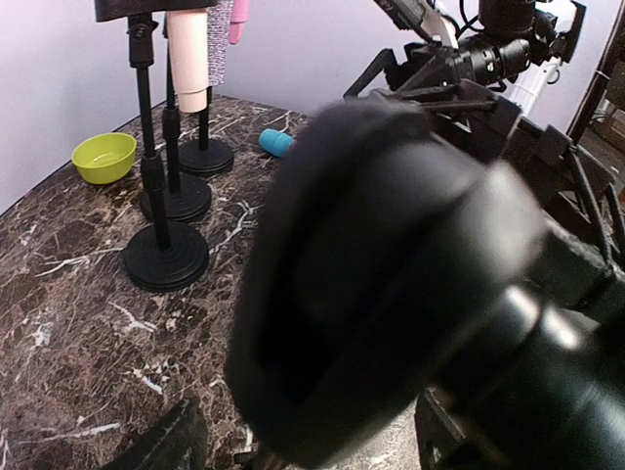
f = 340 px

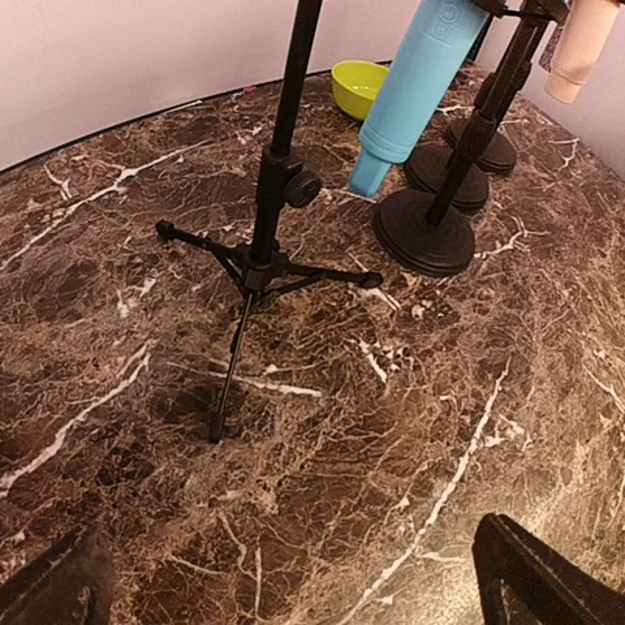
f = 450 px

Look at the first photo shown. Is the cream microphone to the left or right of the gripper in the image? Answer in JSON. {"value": "left"}
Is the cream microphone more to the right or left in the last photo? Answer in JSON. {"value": "right"}
